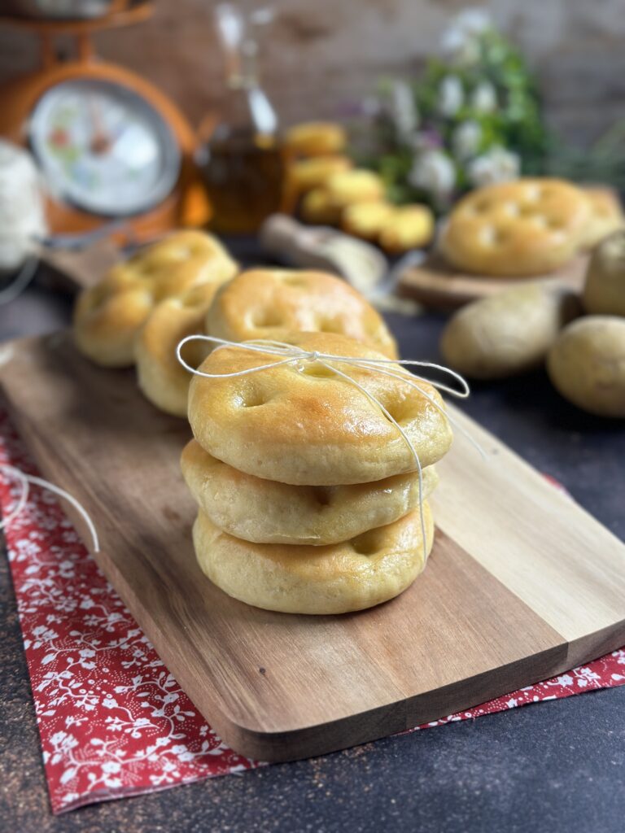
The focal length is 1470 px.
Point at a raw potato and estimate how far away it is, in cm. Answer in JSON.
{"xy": [508, 330], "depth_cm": 84.1}
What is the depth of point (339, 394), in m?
0.62
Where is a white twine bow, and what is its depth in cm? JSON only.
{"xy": [356, 362], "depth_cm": 64.2}
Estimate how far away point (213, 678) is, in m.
0.61
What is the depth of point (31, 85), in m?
1.05
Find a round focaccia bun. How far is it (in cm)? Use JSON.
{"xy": [313, 415], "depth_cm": 61.4}
